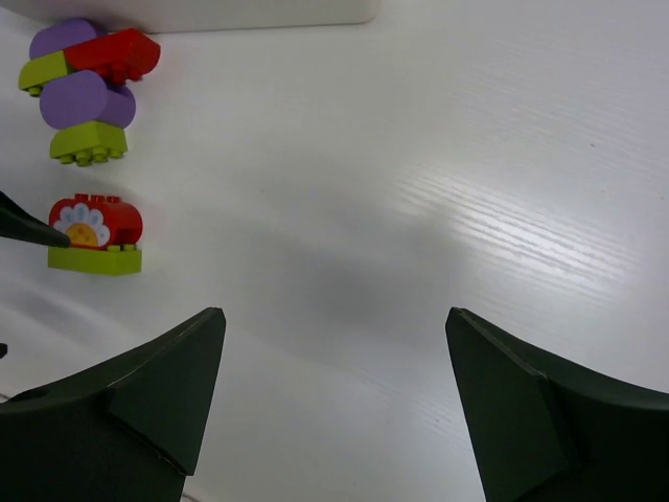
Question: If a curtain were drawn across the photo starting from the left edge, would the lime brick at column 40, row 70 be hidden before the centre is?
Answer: Yes.

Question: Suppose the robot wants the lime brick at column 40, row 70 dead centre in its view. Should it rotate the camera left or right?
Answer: Left.

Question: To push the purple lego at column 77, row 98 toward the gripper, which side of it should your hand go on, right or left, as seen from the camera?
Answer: Left.

